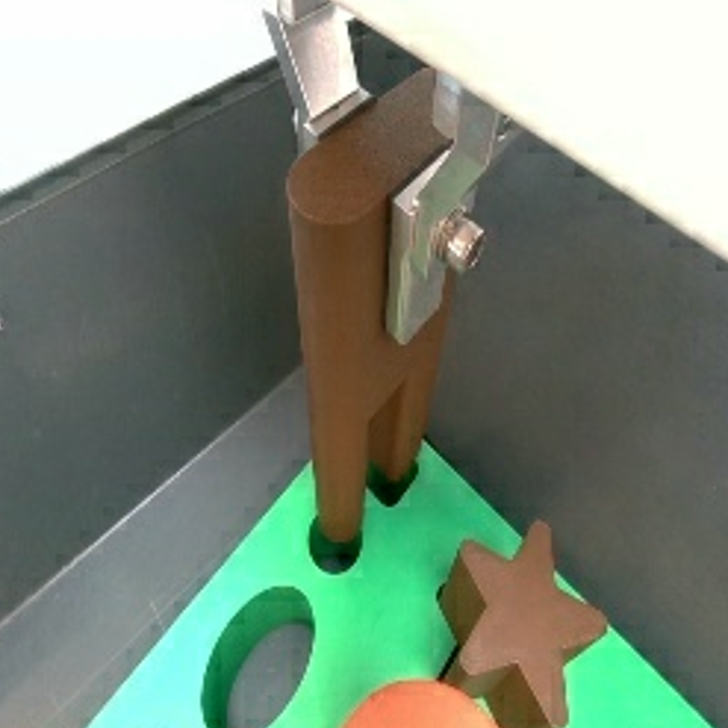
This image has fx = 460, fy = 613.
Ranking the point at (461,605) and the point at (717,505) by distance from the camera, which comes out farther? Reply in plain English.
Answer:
The point at (717,505) lies farther out.
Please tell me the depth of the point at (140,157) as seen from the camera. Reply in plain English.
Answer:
The point at (140,157) sits about 0.222m away.
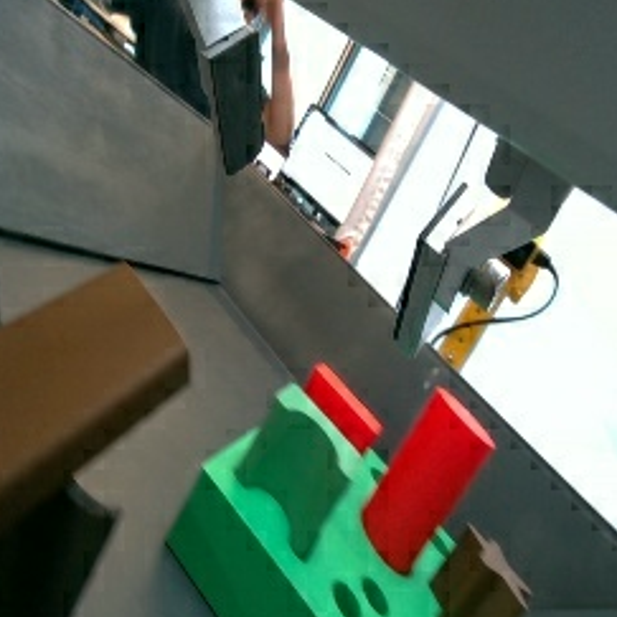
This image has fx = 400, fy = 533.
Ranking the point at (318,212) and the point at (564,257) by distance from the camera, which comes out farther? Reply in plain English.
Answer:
The point at (318,212) lies farther out.
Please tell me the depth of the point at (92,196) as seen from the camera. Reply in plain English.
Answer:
The point at (92,196) sits about 0.437m away.
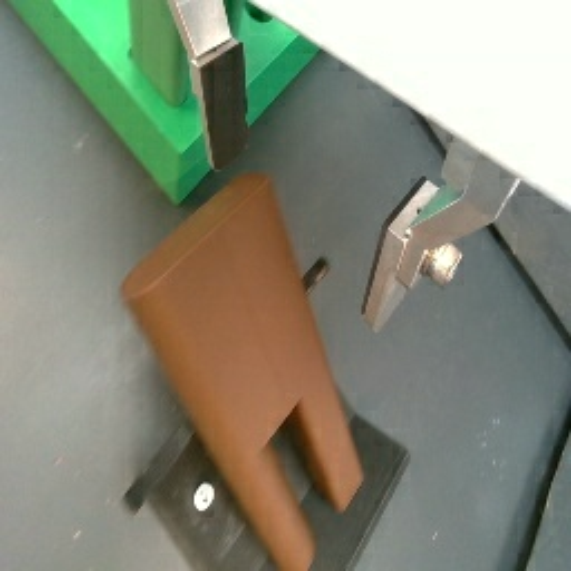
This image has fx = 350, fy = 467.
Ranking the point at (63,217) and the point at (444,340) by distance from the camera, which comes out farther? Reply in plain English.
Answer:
The point at (444,340) lies farther out.
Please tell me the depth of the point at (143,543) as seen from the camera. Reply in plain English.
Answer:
The point at (143,543) sits about 0.190m away.
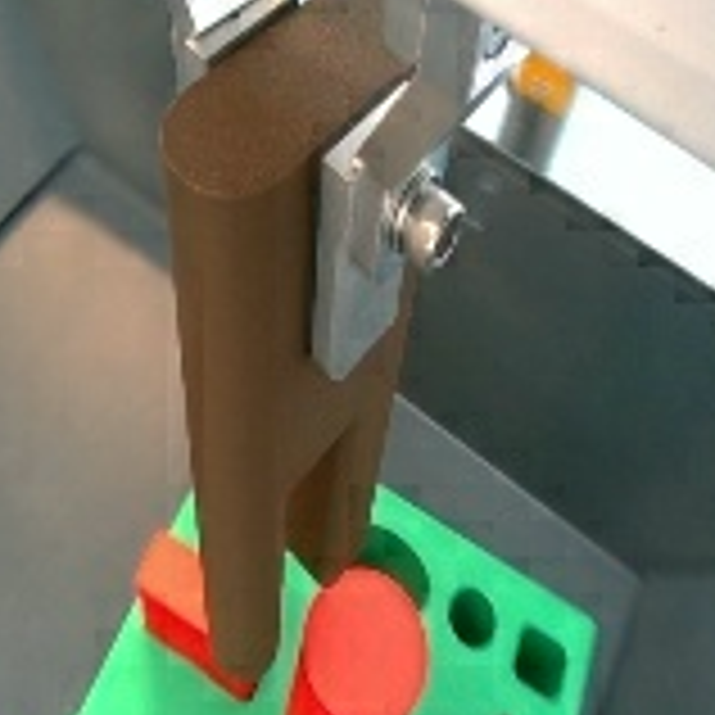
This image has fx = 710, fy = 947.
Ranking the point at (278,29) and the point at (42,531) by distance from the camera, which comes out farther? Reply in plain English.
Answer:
The point at (42,531) lies farther out.
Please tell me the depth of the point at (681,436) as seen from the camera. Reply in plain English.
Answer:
The point at (681,436) sits about 0.435m away.
